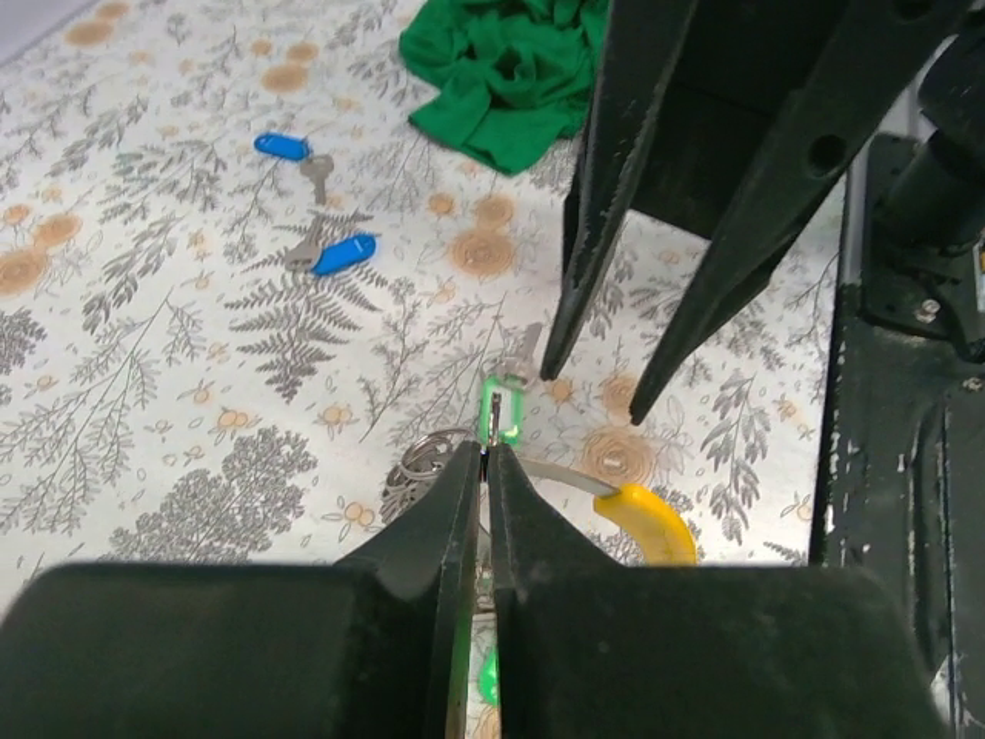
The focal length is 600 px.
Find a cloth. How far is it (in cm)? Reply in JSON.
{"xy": [511, 65], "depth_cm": 48.1}
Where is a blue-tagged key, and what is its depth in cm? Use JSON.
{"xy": [285, 147], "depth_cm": 46.1}
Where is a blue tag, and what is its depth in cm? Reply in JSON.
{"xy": [357, 247], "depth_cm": 40.7}
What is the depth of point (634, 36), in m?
0.143
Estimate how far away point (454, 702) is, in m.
0.068
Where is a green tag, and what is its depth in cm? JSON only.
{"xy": [487, 681], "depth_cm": 27.5}
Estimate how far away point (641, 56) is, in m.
0.144
